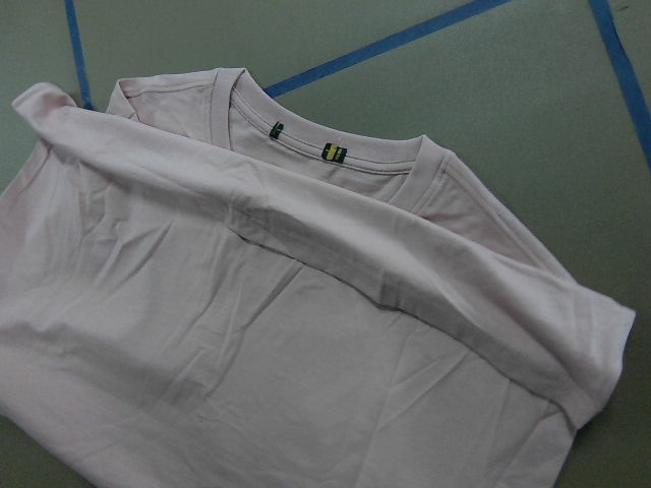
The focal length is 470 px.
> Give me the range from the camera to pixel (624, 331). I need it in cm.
27.0 cm
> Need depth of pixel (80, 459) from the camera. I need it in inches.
14.4 in
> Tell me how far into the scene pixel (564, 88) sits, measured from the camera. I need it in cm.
29.5 cm
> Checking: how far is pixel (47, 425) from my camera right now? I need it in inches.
15.0 in
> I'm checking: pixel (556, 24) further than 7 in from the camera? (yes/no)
yes
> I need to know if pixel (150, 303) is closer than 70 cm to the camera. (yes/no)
yes
